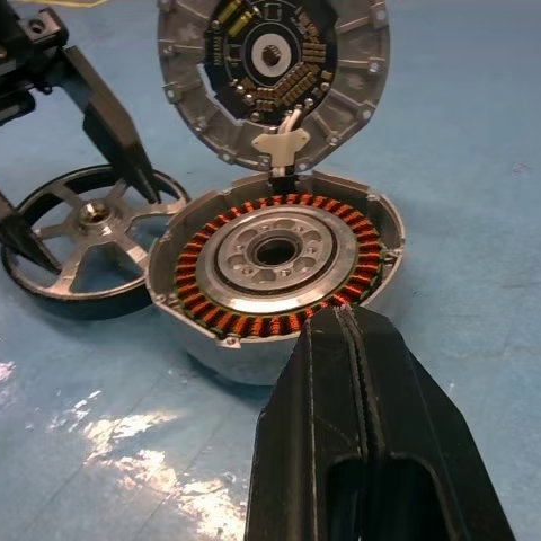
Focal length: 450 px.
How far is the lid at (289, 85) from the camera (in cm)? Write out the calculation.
True span ~ 9.1 cm
Edges: (165, 85), (383, 85)
Apparent span = 383 - 165 = 218 px
Distance = focal length * true span / apparent span = 450 * 9.1 / 218 = 18.8 cm
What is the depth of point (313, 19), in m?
0.17
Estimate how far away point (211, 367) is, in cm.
15.6
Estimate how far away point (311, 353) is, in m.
0.08
